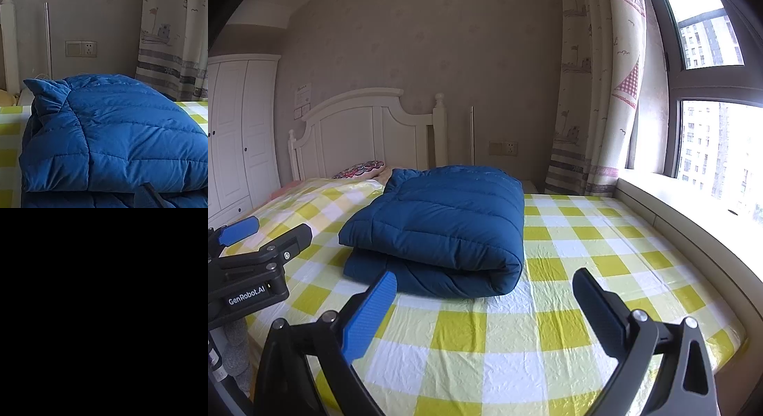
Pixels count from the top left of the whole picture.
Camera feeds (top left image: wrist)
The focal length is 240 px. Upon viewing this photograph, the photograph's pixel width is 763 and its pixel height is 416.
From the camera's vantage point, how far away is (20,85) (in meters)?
1.214

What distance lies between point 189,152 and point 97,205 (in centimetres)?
11.2

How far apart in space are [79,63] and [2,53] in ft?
1.332

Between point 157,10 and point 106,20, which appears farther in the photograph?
point 106,20

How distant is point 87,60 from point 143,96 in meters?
0.969

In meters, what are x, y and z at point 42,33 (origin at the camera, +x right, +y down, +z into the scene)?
(-0.301, -0.366, 1.175)

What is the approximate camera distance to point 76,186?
21.6 cm

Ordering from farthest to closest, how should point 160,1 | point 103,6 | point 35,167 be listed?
point 103,6
point 160,1
point 35,167

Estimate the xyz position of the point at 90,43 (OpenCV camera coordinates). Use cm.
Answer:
(-6.1, -31.9, 125.7)

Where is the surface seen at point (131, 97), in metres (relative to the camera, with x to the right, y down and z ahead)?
(0.038, -0.009, 0.337)

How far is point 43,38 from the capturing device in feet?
3.888

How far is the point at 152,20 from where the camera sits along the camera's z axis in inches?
40.82

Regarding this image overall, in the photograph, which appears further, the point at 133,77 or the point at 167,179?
the point at 133,77

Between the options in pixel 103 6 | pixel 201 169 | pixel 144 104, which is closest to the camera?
pixel 201 169

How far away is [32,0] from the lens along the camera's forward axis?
1.112 meters

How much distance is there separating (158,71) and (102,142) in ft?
2.884

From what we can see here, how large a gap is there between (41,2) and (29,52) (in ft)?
0.886

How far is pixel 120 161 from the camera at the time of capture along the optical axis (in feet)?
0.743

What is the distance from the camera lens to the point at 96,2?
1196 millimetres

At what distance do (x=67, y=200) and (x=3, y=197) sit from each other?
0.333 ft

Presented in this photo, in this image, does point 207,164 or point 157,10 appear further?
point 157,10

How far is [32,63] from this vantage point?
1209 mm

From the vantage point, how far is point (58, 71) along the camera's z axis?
1.260 metres
